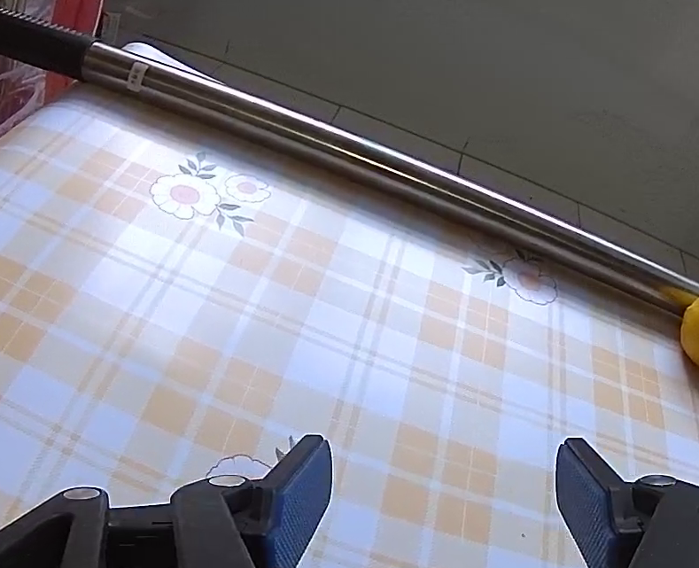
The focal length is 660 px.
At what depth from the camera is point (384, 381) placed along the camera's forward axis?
31.5 centimetres

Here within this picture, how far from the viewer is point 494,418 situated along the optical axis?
31.8 centimetres

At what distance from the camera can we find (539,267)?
42.0 cm

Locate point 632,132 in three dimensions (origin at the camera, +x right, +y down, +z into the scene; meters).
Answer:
(0.623, -0.343, 1.354)

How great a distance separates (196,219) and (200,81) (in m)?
0.11

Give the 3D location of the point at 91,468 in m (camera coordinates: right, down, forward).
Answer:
(-0.102, 0.071, 0.239)

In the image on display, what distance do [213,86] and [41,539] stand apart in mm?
370

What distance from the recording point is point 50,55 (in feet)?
1.33

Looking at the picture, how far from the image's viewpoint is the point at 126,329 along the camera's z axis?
29.1 cm

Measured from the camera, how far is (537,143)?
1.44m

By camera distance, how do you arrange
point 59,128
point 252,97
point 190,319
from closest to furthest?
point 190,319 → point 59,128 → point 252,97

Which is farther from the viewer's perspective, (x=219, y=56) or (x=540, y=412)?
(x=219, y=56)

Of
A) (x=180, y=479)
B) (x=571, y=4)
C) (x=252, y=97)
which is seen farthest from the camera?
(x=571, y=4)

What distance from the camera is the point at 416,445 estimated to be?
294mm

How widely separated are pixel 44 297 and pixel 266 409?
117 mm

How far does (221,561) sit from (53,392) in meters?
0.21

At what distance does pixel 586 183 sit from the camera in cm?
146.5

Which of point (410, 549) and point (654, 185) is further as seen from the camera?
point (654, 185)

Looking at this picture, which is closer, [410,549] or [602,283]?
[410,549]

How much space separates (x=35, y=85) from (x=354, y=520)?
2.422ft

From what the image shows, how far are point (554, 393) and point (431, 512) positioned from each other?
0.11 meters

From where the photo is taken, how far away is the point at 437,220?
1.383 ft

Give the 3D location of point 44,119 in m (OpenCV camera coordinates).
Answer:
(-0.196, -0.103, 0.381)
